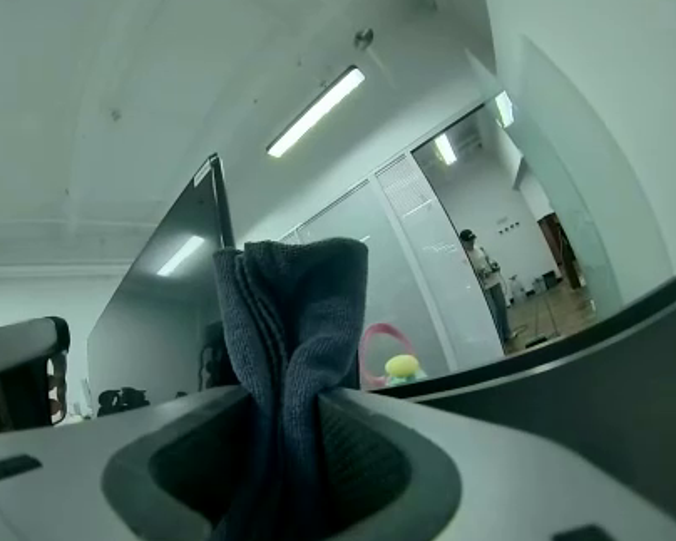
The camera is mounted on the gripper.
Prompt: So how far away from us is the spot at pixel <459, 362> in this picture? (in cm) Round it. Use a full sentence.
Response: The spot at pixel <459, 362> has a depth from the camera of 234 cm.

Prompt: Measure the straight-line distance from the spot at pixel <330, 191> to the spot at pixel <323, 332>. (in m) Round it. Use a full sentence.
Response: The 3D distance between the spot at pixel <330, 191> and the spot at pixel <323, 332> comes to 3.07 m.

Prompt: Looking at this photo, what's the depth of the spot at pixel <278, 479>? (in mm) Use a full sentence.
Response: The distance from the camera to the spot at pixel <278, 479> is 89 mm.

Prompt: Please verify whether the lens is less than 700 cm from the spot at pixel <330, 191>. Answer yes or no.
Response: Yes

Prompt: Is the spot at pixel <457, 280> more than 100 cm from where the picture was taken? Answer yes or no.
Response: Yes

